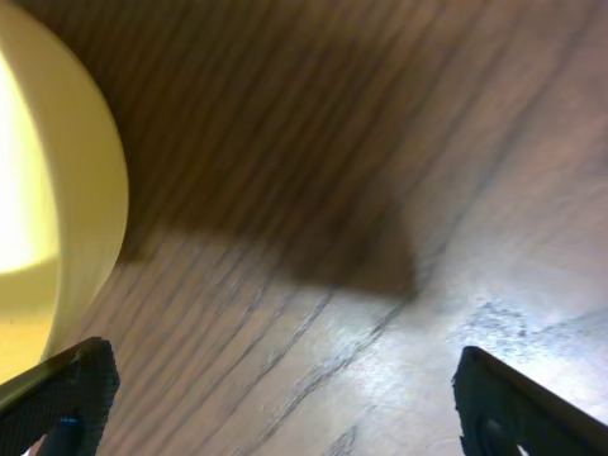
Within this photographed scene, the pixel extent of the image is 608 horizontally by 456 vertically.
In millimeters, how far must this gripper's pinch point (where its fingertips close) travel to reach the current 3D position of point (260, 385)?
38

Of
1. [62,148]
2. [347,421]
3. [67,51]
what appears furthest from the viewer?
[347,421]

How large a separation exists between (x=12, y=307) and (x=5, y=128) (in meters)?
0.054

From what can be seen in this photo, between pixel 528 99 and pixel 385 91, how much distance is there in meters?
0.034

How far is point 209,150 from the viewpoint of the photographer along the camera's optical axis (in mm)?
112

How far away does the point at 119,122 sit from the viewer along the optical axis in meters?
0.112

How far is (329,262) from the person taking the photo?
11.6 cm

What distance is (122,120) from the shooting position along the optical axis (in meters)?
0.112

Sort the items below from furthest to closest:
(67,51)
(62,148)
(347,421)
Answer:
1. (347,421)
2. (67,51)
3. (62,148)

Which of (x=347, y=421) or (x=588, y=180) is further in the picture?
(x=347, y=421)

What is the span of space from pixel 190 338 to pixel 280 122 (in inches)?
2.82

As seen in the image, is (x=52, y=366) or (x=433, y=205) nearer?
(x=52, y=366)

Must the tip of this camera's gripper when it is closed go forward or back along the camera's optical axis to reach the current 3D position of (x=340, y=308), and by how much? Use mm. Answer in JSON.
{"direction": "forward", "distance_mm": 25}

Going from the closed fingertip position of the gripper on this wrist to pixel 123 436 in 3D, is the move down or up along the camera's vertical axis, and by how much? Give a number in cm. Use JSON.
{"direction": "down", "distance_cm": 3.8}

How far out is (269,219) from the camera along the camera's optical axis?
0.378 feet

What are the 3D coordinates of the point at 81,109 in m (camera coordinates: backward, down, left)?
(-0.089, -0.026, 0.050)

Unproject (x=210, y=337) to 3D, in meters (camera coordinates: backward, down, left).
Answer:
(-0.126, 0.034, 0.029)

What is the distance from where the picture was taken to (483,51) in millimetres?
99

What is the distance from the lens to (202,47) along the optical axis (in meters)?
0.106

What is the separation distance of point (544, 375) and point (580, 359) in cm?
1.0

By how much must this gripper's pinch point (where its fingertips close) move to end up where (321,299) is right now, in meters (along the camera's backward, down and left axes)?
(-0.024, -0.014, -0.011)

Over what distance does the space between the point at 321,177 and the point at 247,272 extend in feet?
0.115

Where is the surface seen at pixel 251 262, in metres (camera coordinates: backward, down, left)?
(-0.119, 0.010, 0.015)

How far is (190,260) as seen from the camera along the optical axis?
0.121m

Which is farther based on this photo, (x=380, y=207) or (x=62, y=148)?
(x=380, y=207)

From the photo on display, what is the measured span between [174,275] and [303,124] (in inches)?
2.31

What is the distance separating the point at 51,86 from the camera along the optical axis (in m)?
0.077
